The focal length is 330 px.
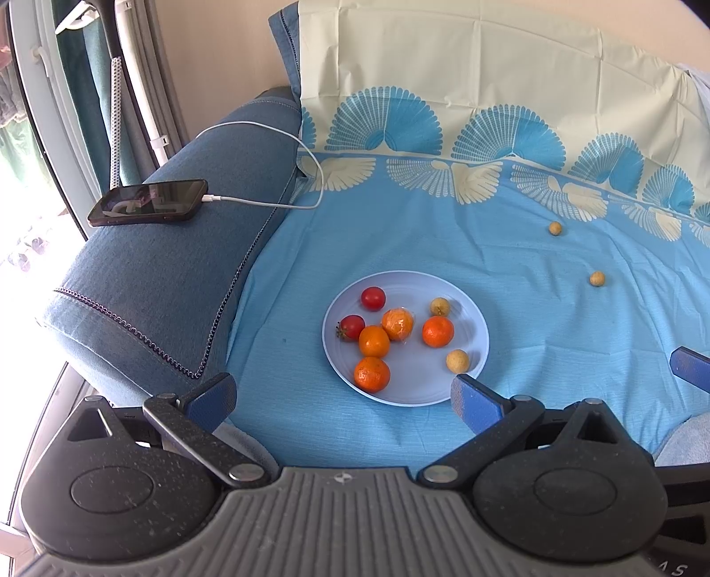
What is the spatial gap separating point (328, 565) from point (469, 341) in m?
0.374

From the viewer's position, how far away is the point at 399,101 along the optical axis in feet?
2.046

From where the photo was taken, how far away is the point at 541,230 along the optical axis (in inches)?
20.92

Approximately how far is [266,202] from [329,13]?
46.9 centimetres

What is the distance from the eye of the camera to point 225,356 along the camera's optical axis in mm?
383

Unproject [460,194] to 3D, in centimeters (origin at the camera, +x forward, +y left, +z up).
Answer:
(60.4, -22.6, 20.3)

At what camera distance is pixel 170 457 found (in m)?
0.057

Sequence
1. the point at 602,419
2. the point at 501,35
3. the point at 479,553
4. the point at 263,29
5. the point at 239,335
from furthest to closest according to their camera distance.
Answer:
1. the point at 263,29
2. the point at 501,35
3. the point at 239,335
4. the point at 602,419
5. the point at 479,553

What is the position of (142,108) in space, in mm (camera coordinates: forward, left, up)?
(609, 509, 471)

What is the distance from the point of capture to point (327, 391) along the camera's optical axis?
0.354m

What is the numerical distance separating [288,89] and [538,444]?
928mm

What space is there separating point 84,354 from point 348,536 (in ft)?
1.036

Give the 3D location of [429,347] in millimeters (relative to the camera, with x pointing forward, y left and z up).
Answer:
(382, -99, -60)

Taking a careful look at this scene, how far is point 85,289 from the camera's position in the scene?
10.05 inches

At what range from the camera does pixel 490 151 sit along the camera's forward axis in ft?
2.114

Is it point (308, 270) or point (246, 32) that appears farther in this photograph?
point (246, 32)

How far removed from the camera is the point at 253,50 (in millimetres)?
718

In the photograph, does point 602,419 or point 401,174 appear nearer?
point 602,419

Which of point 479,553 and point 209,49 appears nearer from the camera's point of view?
point 479,553

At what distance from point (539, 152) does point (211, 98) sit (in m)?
0.936

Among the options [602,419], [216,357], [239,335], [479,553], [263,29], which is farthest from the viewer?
[263,29]

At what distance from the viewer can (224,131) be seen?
20.26 inches

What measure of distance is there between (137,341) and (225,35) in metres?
0.912
